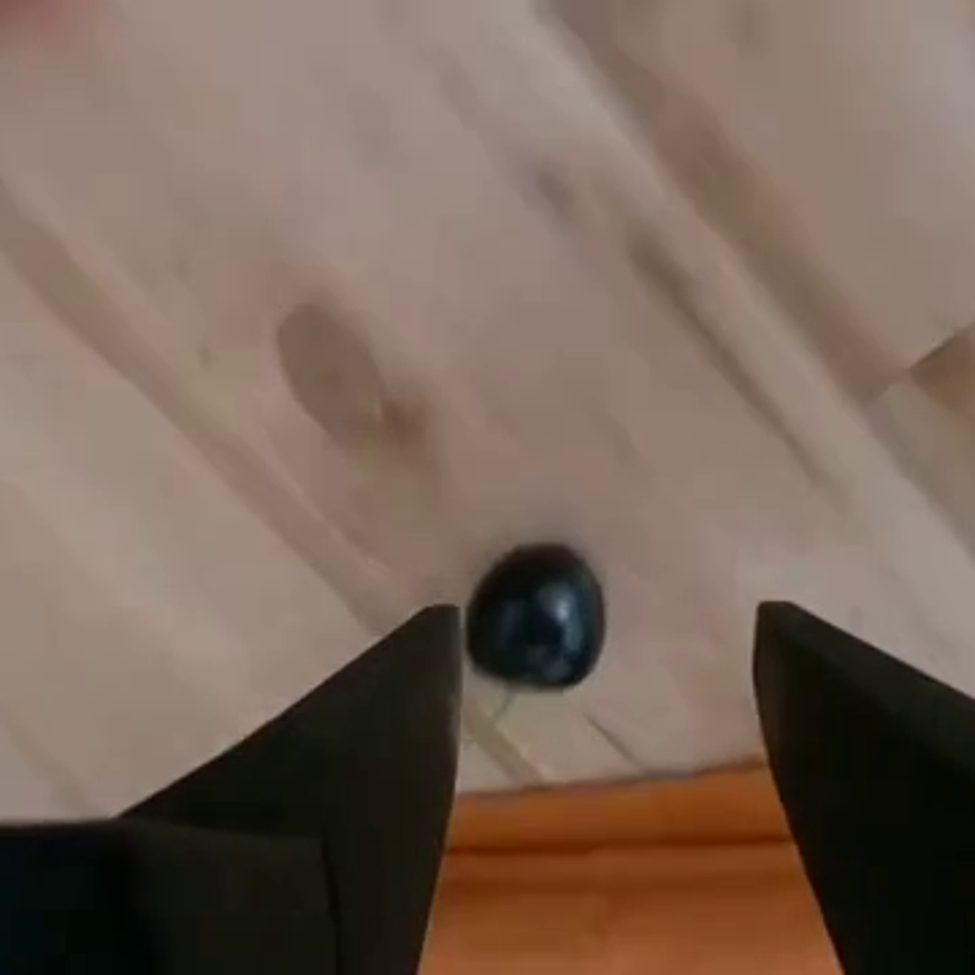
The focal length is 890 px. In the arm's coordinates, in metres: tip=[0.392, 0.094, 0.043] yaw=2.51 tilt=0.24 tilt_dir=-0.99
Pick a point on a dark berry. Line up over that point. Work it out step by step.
Dark berry: at (534, 621)
Going straight down, the gripper lands at: (660, 521)
Error right in the picture ≈ -0.019 m
Error up in the picture ≈ -0.014 m
Picture right, in the arm's axes = (cos(yaw), sin(yaw)) = (cos(2.51), sin(2.51)) = (-0.807, 0.590)
Picture up, in the arm's axes = (-sin(yaw), cos(yaw)) = (-0.590, -0.807)
Move = error right × picture right + error up × picture up = -0.019 × (-0.807, 0.590) + (-0.014) × (-0.590, -0.807) = (0.024, 0.000) m
New position = tip + move = (0.392, 0.094) + (0.024, 0.000) = (0.416, 0.094) m
Distance to move = √(0.024² + 0.000²) = 0.024 m
Lined up already (within 0.02 m)? 0.024 ≥ 0.02, so no
